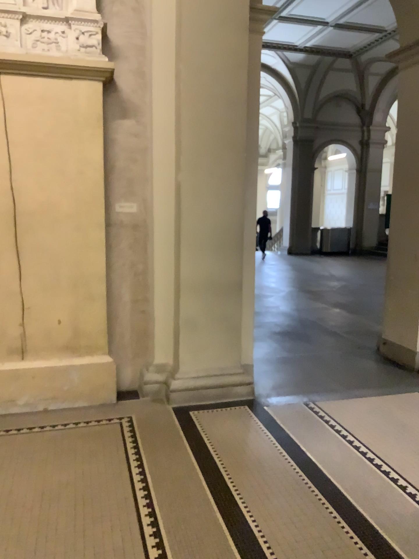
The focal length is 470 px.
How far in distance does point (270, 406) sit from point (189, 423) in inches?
28.6

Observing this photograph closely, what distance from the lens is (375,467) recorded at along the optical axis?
290cm

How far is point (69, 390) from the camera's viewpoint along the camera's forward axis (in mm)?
3754

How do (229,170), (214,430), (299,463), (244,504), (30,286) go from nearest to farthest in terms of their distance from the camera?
(244,504), (299,463), (214,430), (30,286), (229,170)

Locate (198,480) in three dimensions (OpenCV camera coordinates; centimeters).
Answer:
(-6, 120, 275)

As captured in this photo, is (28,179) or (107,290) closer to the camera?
(28,179)

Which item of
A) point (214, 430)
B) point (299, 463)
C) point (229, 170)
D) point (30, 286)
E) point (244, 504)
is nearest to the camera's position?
point (244, 504)

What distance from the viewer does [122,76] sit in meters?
3.74

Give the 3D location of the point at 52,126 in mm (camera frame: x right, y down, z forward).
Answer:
(-1157, -1086, 3494)

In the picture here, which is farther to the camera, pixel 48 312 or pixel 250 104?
pixel 250 104

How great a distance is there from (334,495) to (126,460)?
1.26 metres

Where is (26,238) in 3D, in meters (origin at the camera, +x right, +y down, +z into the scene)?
(-1.38, -0.27, 3.56)

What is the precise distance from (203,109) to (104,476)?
2.67 meters

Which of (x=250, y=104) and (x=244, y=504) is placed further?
(x=250, y=104)

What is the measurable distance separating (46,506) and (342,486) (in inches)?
64.8

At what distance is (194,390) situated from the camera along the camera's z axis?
389 cm

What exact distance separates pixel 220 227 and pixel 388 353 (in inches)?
89.5

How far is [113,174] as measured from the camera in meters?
3.89

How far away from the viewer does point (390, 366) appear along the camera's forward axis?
4.71 m

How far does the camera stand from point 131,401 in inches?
152

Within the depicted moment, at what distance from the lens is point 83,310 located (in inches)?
146

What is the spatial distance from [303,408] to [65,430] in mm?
1832

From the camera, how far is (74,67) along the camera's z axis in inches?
137
